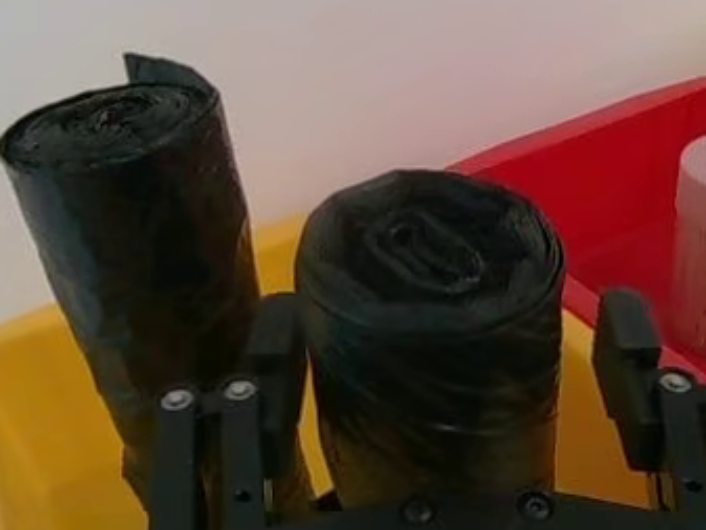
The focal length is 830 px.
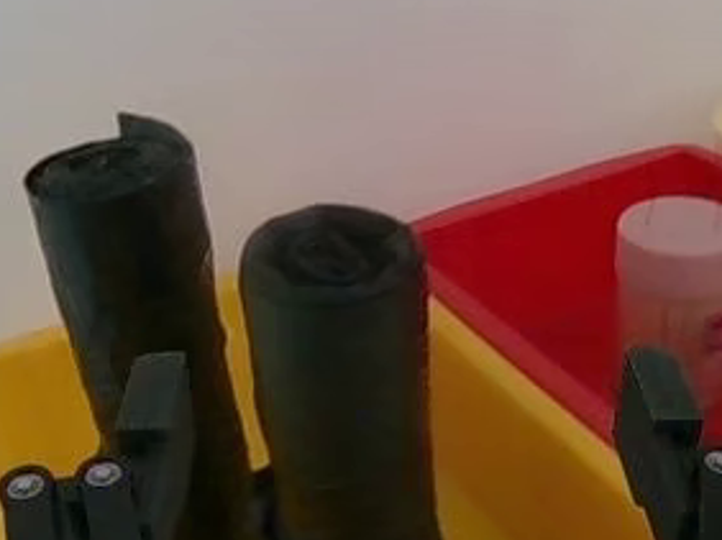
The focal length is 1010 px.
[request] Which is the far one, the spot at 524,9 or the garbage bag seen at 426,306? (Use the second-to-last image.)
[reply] spot at 524,9
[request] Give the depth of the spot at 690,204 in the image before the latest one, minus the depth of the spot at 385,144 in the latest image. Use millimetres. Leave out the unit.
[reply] -196
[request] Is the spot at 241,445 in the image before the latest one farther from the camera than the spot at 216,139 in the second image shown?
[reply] No
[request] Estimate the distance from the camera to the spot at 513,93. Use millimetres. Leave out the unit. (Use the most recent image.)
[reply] 545
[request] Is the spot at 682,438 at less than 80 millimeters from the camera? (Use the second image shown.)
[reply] No
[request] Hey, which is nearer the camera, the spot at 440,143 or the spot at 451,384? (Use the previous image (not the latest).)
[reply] spot at 451,384
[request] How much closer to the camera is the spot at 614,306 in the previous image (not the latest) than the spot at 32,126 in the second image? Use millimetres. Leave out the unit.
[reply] 252
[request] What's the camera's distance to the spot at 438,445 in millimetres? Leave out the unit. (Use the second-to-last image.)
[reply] 150
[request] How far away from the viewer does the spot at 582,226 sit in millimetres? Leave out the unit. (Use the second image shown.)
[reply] 485
